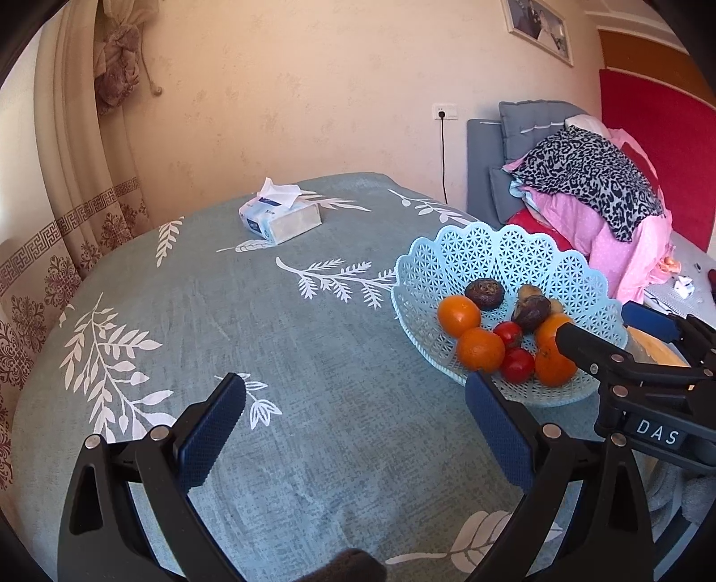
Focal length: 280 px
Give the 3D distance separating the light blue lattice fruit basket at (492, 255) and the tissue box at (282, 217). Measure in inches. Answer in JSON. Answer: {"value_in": 11.6}
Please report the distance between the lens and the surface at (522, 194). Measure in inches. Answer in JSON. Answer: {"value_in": 47.5}
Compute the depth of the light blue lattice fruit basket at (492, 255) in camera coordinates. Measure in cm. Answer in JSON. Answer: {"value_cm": 27.6}
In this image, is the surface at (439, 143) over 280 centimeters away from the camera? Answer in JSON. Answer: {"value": false}
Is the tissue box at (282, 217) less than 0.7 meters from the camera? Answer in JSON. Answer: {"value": true}
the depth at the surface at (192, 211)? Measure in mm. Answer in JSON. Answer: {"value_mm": 1005}
